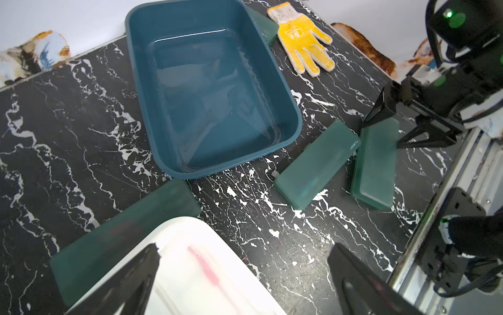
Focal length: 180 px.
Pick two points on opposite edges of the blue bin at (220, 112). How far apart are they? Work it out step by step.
Actual span: about 24.9 cm
Edge pixels: (139, 100), (274, 60)
Apparent span = sqrt((274 - 139)^2 + (100 - 60)^2) = 141 px
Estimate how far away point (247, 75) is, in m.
0.40
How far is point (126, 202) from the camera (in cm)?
29.3
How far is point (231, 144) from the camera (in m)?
0.35
